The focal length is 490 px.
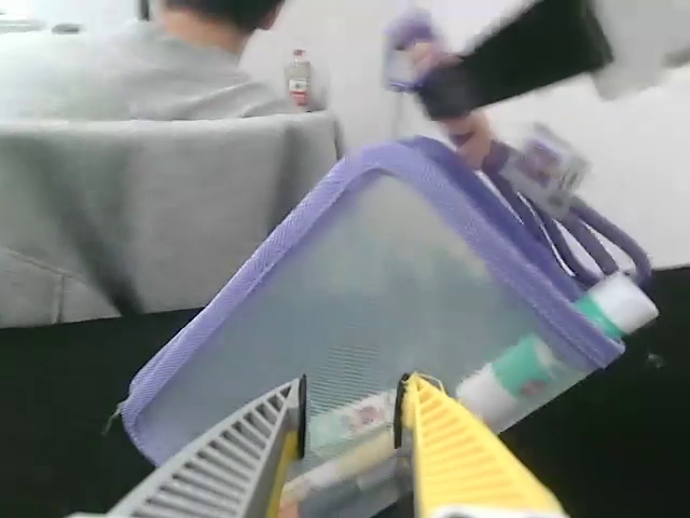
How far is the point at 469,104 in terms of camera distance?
0.590 feet

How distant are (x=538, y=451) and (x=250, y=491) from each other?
343mm

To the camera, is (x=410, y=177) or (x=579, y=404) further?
(x=579, y=404)

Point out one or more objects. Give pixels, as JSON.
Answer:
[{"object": "glue stick", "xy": [604, 313]}]

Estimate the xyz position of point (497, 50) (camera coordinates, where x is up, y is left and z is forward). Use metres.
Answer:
(0.073, -0.059, 0.178)

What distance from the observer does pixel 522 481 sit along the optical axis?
0.277ft

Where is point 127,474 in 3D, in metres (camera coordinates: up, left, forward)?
(-0.154, 0.144, 0.343)

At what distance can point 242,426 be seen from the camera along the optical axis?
10.0 centimetres

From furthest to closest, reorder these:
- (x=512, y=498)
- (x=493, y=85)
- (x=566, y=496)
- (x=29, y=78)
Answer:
1. (x=29, y=78)
2. (x=566, y=496)
3. (x=493, y=85)
4. (x=512, y=498)

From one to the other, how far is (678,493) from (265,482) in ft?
1.235

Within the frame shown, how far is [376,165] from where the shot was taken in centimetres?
19.7

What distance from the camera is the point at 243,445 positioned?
94 millimetres

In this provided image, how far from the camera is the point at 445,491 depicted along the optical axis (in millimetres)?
85

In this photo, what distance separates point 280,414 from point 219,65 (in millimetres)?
582

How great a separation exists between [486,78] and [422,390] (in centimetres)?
12.2

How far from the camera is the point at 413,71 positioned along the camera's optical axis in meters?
0.184

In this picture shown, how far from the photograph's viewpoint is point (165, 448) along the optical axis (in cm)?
24.3

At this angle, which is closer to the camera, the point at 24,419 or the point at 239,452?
the point at 239,452
